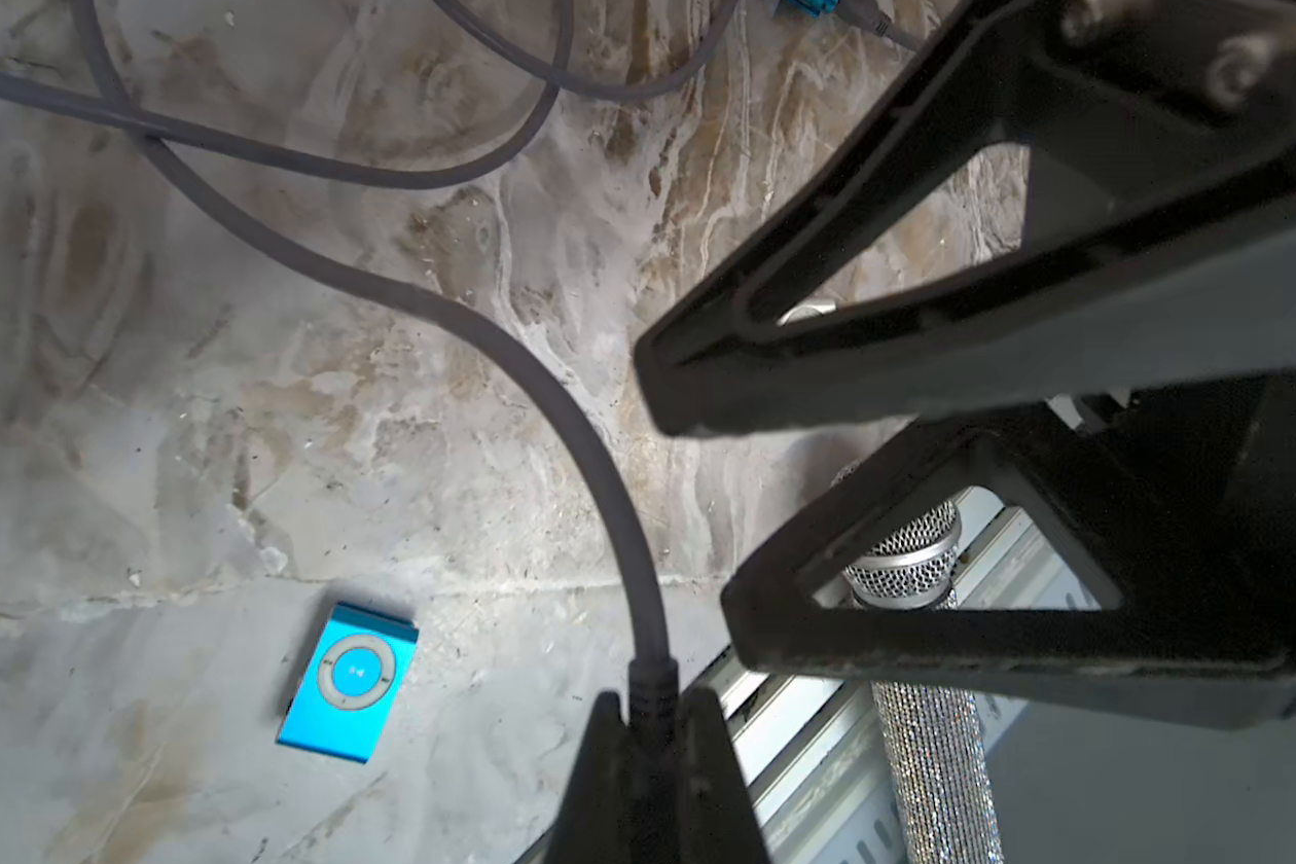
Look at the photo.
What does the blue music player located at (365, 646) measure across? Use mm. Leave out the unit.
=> 27
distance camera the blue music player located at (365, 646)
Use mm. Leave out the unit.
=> 214
